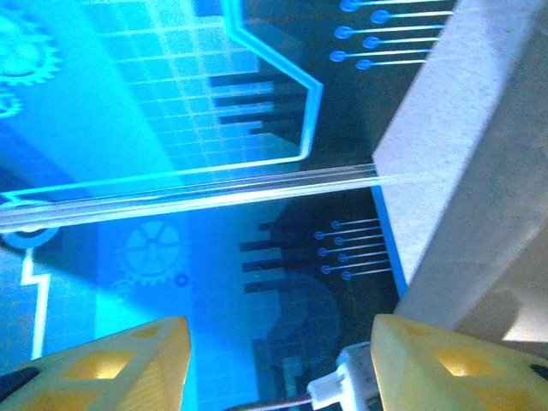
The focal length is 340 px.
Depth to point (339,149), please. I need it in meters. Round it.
0.66 meters
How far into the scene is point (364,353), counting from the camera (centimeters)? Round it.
27 centimeters
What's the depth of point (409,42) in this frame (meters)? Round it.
0.42 meters
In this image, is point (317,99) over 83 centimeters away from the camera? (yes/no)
No
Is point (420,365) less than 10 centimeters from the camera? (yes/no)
Yes
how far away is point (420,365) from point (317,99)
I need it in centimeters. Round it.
49 centimeters
